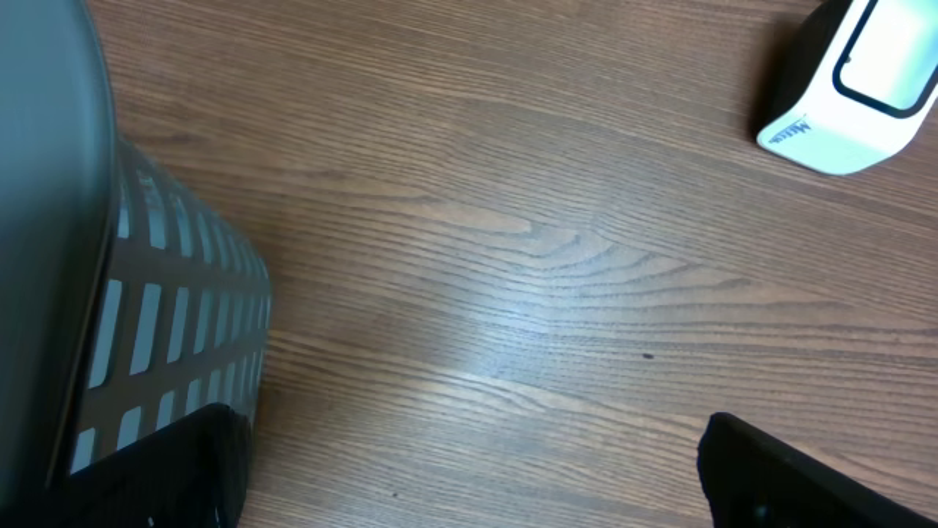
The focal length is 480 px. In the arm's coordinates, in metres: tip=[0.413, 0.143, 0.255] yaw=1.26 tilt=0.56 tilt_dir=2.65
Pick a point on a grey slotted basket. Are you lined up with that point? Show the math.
Grey slotted basket: at (194, 346)
Going straight down, the gripper lands at: (427, 345)
Offset right in the picture ≈ -0.100 m
Offset up in the picture ≈ 0.009 m
Picture right, in the arm's axes = (cos(yaw), sin(yaw)) = (cos(1.26), sin(1.26)) = (0.306, 0.952)
Picture up, in the arm's axes = (-sin(yaw), cos(yaw)) = (-0.952, 0.306)
Move = offset right · picture right + offset up · picture up = -0.100 · (0.306, 0.952) + 0.009 · (-0.952, 0.306) = (-0.039, -0.092) m
Target = tip + move = (0.413, 0.143) + (-0.039, -0.092) = (0.374, 0.051) m
Distance to move = √((-0.039)² + (-0.092)²) = 0.100 m
Lined up (within 0.02 m)? 0.100 ≥ 0.02, so no
